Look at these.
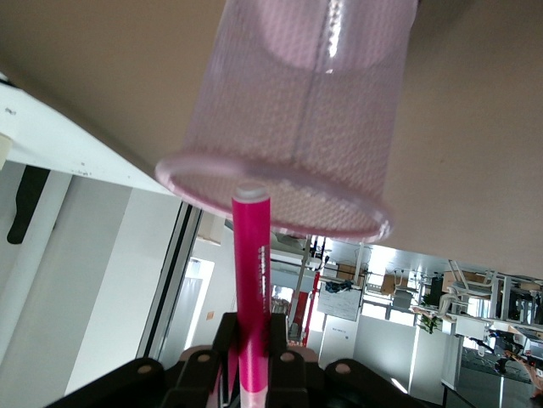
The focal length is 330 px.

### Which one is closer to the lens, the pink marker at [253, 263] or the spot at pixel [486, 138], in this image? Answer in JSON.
{"answer": "pink marker at [253, 263]"}

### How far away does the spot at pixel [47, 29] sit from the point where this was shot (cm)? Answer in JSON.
{"answer_cm": 21.6}

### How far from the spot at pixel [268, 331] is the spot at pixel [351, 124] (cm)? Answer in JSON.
{"answer_cm": 9.2}

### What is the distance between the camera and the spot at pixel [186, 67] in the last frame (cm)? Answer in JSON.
{"answer_cm": 21.9}

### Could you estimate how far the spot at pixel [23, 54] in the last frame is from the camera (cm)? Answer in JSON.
{"answer_cm": 26.0}

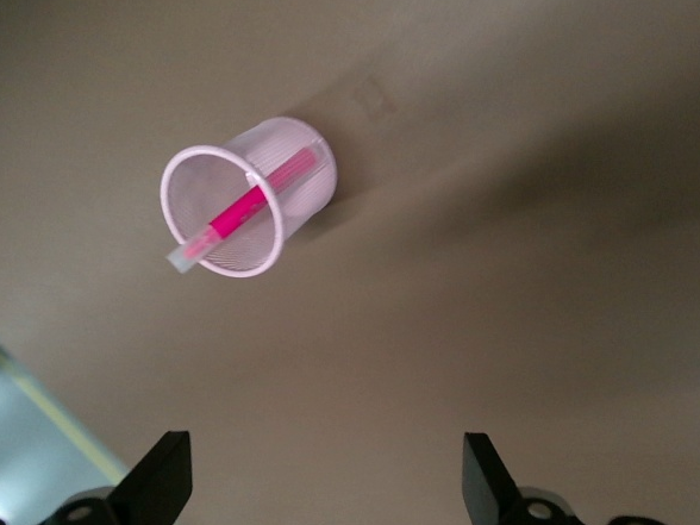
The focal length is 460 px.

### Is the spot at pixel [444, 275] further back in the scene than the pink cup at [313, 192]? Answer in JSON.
{"answer": true}

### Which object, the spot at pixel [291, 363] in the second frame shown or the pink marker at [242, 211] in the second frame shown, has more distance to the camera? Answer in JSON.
{"answer": "spot at pixel [291, 363] in the second frame shown"}

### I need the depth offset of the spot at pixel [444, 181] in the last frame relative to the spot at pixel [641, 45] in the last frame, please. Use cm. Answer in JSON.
{"answer_cm": 7.6}

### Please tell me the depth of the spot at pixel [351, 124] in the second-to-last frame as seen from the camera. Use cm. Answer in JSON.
{"answer_cm": 11.7}

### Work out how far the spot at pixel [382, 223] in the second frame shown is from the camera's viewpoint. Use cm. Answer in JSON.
{"answer_cm": 35.6}

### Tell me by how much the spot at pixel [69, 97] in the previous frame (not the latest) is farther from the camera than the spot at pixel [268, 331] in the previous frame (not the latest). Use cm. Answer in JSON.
{"answer_cm": 18.4}

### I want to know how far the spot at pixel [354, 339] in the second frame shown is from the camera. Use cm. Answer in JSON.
{"answer_cm": 42.7}

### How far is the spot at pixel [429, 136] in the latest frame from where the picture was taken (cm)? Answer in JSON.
{"answer_cm": 31.0}

